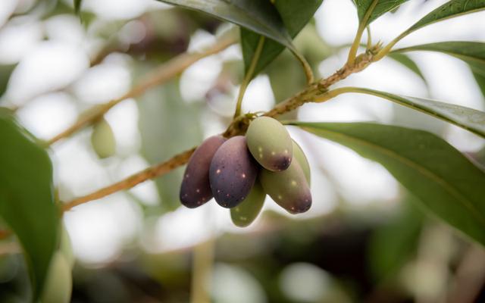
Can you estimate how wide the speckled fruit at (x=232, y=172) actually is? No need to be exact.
12 millimetres

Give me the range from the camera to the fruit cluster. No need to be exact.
211 millimetres

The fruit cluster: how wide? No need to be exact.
34 millimetres

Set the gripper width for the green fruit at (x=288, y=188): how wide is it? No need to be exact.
11 millimetres

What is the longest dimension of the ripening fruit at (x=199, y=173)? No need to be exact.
21 millimetres

